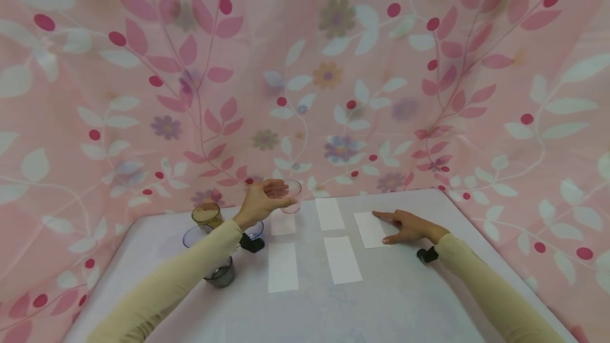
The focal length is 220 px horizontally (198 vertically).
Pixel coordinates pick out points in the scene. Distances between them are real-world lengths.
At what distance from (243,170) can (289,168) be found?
13.5cm

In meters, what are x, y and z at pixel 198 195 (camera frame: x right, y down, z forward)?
(-0.329, 0.080, 0.672)

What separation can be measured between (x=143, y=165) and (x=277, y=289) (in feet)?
1.60

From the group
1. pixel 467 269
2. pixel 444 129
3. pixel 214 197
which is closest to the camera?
pixel 467 269

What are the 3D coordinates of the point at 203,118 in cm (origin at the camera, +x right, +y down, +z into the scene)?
(-23.0, -13.1, 49.3)

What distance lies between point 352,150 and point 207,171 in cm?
40.9

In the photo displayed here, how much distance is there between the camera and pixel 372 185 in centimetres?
73.3

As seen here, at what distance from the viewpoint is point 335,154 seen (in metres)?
0.64

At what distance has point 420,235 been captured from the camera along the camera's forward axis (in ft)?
1.76

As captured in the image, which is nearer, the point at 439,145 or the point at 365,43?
the point at 365,43

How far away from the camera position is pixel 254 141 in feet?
1.90

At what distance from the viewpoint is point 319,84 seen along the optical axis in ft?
1.71

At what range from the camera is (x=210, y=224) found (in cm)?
62.6

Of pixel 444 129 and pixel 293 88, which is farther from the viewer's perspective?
pixel 444 129

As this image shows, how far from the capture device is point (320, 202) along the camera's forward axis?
28.73 inches

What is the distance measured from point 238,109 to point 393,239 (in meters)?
0.53

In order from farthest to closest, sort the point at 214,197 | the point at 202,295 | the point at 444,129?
the point at 214,197
the point at 444,129
the point at 202,295

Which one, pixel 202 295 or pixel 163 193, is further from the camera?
pixel 163 193

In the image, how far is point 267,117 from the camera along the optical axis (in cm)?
55.2

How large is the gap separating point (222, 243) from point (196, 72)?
38.1 centimetres

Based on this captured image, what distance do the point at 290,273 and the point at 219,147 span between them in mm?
386

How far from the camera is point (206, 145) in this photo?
20.89 inches

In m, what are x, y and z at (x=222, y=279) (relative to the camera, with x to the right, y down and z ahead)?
(-0.192, 0.270, 0.506)
